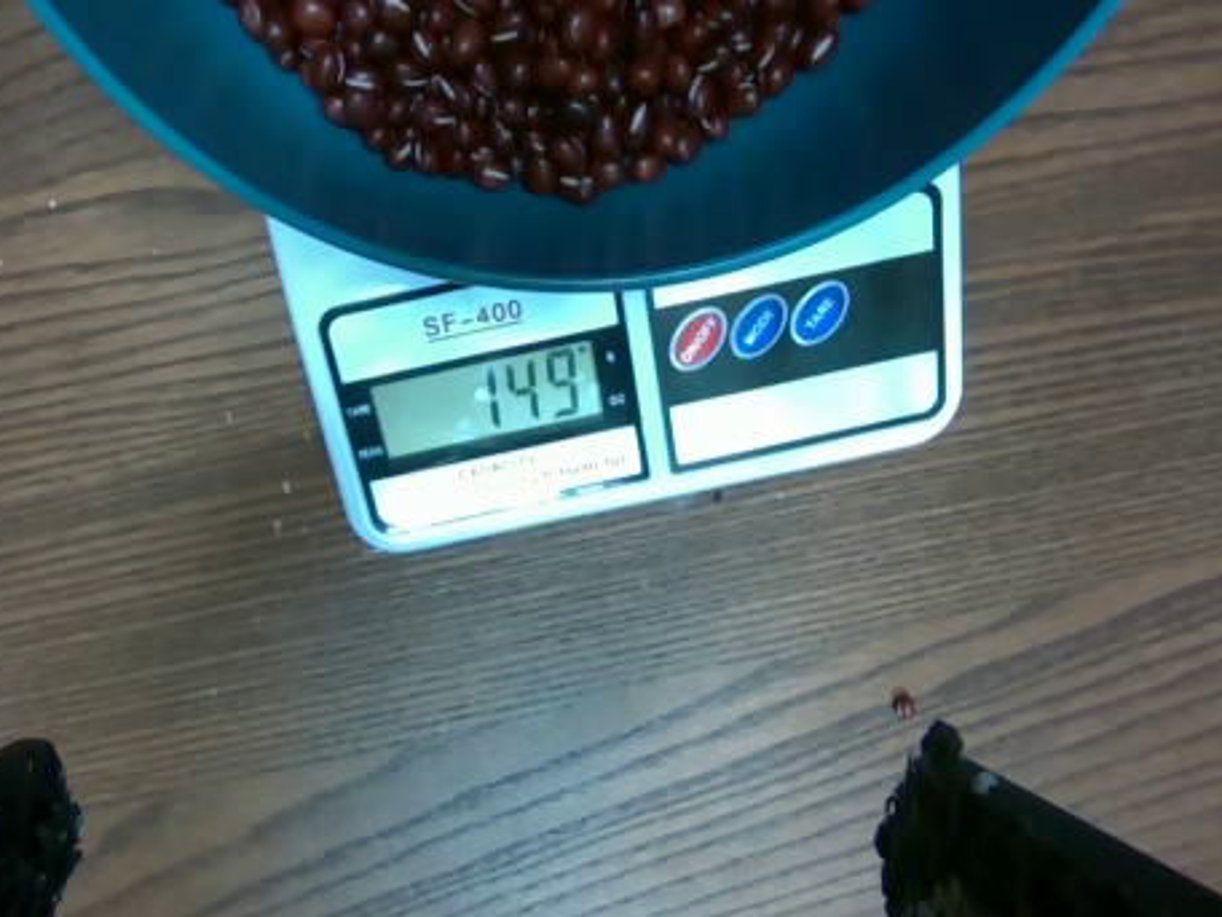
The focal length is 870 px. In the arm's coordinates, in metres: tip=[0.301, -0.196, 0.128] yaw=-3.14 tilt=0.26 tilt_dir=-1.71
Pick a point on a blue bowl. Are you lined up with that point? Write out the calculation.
Blue bowl: pixel (939, 68)
Spot straight below the gripper: (477, 523)
Gap right in the image ≈ 0.070 m
Gap up in the image ≈ 0.090 m
Image right, in the arm's axes = (cos(yaw), sin(yaw)) = (cos(-3.14), sin(-3.14)) = (-1.000, -0.002)
Image up, in the arm's axes = (-sin(yaw), cos(yaw)) = (0.002, -1.000)
Move = gap right * image right + gap up * image up = 0.070 * (-1.000, -0.002) + 0.090 * (0.002, -1.000) = (-0.070, -0.090) m
Goal = tip + move = (0.301, -0.196) + (-0.070, -0.090) = (0.231, -0.286) m
Distance to move = sqrt((-0.070)^2 + (-0.090)^2) = 0.114 m
Lined up (within 0.02 m)? 0.114 >= 0.02, so no
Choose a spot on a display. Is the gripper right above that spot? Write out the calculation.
Display: pixel (529, 390)
Spot straight below the gripper: (477, 523)
Gap right in the image ≈ 0.012 m
Gap up in the image ≈ 0.033 m
Image right, in the arm's axes = (cos(yaw), sin(yaw)) = (cos(-3.14), sin(-3.14)) = (-1.000, -0.002)
Image up, in the arm's axes = (-sin(yaw), cos(yaw)) = (0.002, -1.000)
Move = gap right * image right + gap up * image up = 0.012 * (-1.000, -0.002) + 0.033 * (0.002, -1.000) = (-0.012, -0.033) m
Goal = tip + move = (0.301, -0.196) + (-0.012, -0.033) = (0.289, -0.229) m
Distance to move = sqrt((-0.012)^2 + (-0.033)^2) = 0.035 m
Lined up (within 0.02 m)? 0.035 >= 0.02, so no
